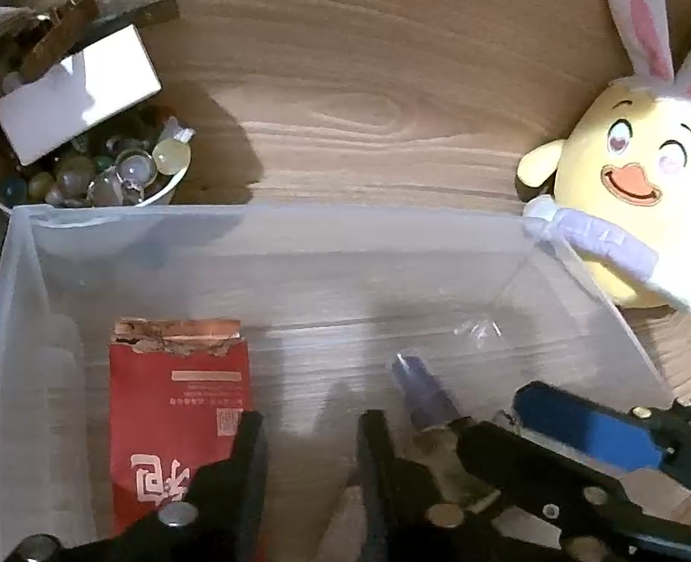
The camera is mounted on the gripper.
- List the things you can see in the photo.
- A clear plastic bin, a red packet, a purple-topped object, black gripper jaws, a plush toy, a bowl of glassy balls and a white box on a wooden surface.
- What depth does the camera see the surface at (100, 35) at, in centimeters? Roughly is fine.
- Around 16 centimetres
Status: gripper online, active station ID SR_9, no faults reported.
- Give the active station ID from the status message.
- SR_9
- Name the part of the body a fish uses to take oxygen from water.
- A fish uses its gills to take oxygen from water.
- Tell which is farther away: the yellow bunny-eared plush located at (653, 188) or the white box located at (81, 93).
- The yellow bunny-eared plush
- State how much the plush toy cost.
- Can't tell from a photo
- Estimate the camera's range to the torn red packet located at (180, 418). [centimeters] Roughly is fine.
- Around 16 centimetres
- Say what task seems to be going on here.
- Handling items in a plastic bin
